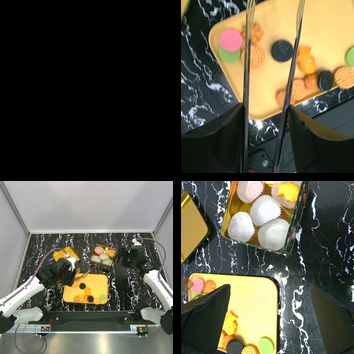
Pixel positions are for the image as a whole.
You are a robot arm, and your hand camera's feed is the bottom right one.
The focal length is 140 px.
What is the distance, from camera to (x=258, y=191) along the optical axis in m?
0.34

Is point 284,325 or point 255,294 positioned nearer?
point 284,325

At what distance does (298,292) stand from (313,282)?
0.04 meters

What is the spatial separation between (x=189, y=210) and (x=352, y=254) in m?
0.49

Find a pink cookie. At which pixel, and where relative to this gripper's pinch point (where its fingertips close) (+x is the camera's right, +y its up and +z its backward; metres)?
[254,187], offset (-0.034, 0.215, -0.195)

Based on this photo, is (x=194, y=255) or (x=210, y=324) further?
(x=194, y=255)

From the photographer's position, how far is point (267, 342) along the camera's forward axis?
346 millimetres

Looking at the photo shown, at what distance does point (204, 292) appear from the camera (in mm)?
438

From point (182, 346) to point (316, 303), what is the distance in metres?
0.11

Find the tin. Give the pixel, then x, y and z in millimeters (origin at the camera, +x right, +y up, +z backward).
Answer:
(299,220), at (70, 103, -308)

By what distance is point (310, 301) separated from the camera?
1.014ft

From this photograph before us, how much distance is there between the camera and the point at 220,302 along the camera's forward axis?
0.406 feet

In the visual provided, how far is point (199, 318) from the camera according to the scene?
88 mm

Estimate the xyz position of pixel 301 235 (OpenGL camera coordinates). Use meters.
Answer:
(0.076, 0.072, -0.315)

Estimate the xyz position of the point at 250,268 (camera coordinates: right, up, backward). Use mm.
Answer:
(-46, -2, -374)

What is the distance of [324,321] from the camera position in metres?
0.11

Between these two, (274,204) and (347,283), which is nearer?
(347,283)

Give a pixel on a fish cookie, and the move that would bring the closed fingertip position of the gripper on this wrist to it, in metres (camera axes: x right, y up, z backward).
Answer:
(288, 189), offset (0.042, 0.187, -0.150)

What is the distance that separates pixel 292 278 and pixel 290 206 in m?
0.16

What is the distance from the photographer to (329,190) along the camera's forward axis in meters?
0.29
